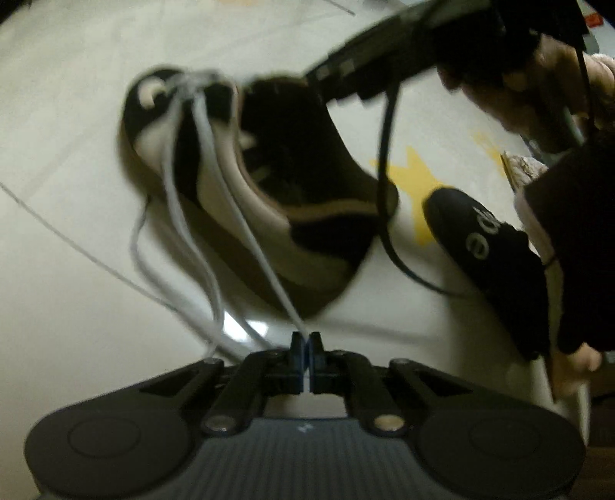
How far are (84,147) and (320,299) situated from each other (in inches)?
9.54

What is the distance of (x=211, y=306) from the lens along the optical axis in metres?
0.174

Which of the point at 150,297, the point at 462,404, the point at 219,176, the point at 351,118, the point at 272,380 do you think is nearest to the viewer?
the point at 462,404

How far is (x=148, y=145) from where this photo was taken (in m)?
0.152

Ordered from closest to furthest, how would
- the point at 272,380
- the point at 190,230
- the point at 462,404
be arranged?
1. the point at 462,404
2. the point at 272,380
3. the point at 190,230

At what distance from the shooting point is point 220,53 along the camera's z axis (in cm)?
30.6

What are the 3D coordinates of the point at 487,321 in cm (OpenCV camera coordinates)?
(21.0, 5.8, 27.7)

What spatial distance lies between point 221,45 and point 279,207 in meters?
0.374

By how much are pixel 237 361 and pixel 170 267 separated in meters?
0.074

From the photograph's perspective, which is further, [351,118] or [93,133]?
[351,118]

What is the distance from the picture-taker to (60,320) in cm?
12.9

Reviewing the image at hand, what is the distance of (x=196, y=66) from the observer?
274 mm

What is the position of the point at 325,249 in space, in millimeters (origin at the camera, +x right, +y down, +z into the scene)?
(11, -11, 146)

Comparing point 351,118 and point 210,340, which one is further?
point 351,118

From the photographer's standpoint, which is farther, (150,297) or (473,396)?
(150,297)

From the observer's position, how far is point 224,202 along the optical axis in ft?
0.459

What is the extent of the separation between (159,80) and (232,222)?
0.508 ft

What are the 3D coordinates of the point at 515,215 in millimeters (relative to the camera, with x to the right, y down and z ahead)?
(424, -111, 454)

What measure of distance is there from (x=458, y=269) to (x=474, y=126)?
1.906 ft

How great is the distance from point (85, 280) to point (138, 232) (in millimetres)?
51

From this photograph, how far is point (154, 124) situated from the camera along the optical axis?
149 millimetres

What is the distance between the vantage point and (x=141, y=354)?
0.477 feet

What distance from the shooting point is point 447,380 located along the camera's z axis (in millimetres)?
81
